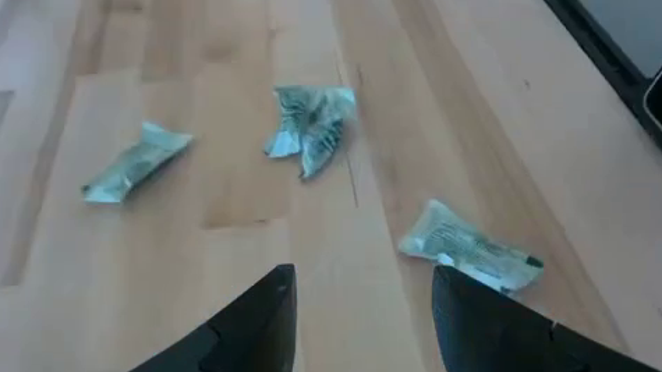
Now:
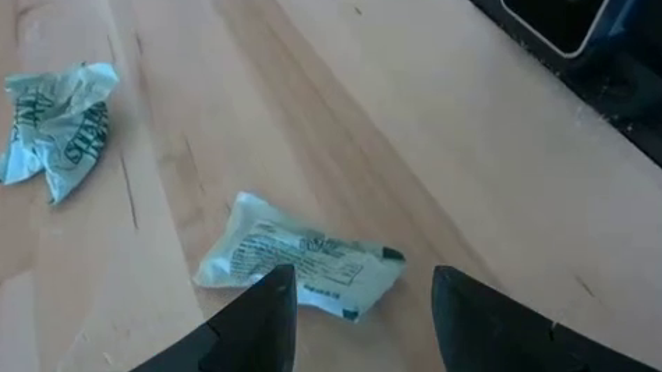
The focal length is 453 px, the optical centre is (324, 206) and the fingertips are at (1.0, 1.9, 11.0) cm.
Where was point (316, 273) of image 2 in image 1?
[484, 261]
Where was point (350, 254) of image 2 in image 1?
[504, 256]
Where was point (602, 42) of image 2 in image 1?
out of view
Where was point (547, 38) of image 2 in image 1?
out of view
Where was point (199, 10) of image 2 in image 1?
[406, 59]
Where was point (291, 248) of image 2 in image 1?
[467, 244]
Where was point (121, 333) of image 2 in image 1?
[345, 271]
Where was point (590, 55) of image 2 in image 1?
out of view
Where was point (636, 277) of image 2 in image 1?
out of view
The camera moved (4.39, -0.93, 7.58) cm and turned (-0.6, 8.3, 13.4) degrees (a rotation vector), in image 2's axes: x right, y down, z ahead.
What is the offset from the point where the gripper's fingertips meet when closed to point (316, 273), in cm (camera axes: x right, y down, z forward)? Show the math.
In image 1: (484, 261)
Lens distortion: small
Without the rotation = (484, 261) rotated by (0.6, -8.3, -13.4) degrees = (421, 225)
Shift in x = 421 - 316 = 105 px
Pixels from centre = 421 - 324 = 97 px
Depth = (focal length * move right - pixels from centre * move ahead) / shift = (453 * 4.39 - 97 * 7.58) / 105 = (1988.67 - 735.26) / 105 = 1253.41 / 105 = 11.9 cm
Right of the camera = (x - centre x) * depth / focal length = (316 - 324) * 11.9 / 453 = -0.2 cm
Down from the camera = (y - centre y) * depth / focal length = (273 - 206) * 11.9 / 453 = 1.8 cm
From the fingertips = (right, down, depth) - fingertips = (-0.2, 1.8, 11.9) - (1.0, 1.9, 11.0) = (-1.2, -0.1, 0.9) cm
If I closed now, would that point be between the fingertips? maybe
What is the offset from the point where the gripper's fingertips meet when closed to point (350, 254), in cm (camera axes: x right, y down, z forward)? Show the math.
In image 1: (504, 256)
Lens distortion: small
Without the rotation = (504, 256) rotated by (0.6, -8.3, -13.4) degrees = (438, 215)
Shift in x = 438 - 350 = 88 px
Pixels from centre = 438 - 324 = 114 px
Depth = (focal length * move right - pixels from centre * move ahead) / shift = (453 * 4.39 - 114 * 7.58) / 88 = (1988.67 - 864.12) / 88 = 1124.55 / 88 = 12.8 cm
Right of the camera = (x - centre x) * depth / focal length = (350 - 324) * 12.8 / 453 = 0.7 cm
Down from the camera = (y - centre y) * depth / focal length = (254 - 206) * 12.8 / 453 = 1.4 cm
From the fingertips = (right, down, depth) - fingertips = (0.7, 1.4, 12.8) - (1.0, 1.9, 11.0) = (-0.3, -0.5, 1.8) cm
If I closed now, would that point be between the fingertips? no
